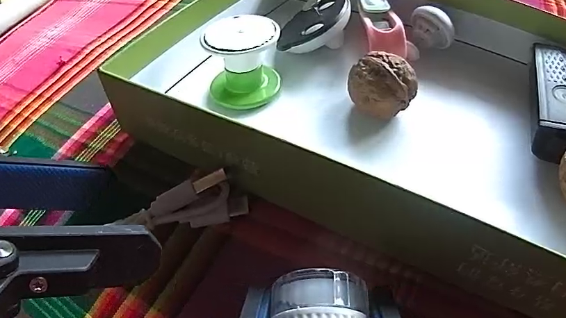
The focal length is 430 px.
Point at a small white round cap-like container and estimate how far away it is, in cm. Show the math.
Location: (319, 309)
Endpoints: (270, 313), (368, 313)
Size in the image = 368 − 270 = 98 px
Real size ≈ 2.5 cm
Depth = focal length × real size / size in the image = 430 × 2.5 / 98 = 11.0 cm
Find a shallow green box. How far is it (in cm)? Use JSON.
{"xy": [474, 224], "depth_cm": 10.6}
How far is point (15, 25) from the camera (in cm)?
32.3
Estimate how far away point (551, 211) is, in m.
0.148
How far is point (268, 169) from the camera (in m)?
0.137
